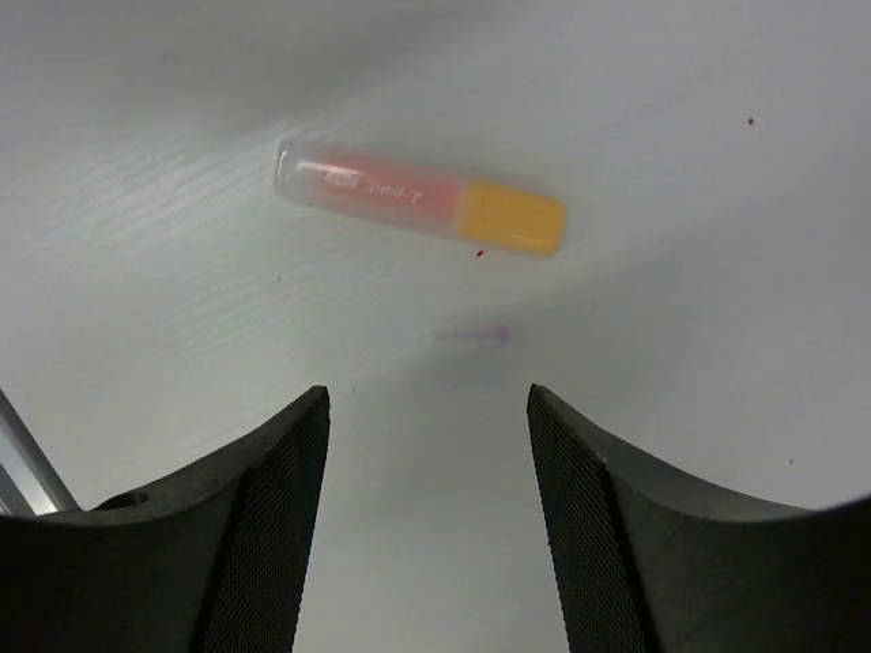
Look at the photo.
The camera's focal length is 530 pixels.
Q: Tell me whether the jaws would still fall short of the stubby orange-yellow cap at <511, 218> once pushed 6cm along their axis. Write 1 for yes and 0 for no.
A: 1
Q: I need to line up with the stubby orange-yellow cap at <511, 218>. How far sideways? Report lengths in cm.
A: 3.4cm right.
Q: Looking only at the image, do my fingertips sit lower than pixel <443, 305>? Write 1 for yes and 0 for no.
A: 1.
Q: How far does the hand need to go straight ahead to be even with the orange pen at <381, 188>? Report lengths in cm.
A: 9.8cm.
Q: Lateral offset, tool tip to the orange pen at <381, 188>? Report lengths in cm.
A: 1.8cm left.
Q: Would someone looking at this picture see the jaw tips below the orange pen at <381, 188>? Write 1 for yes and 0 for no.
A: 1.
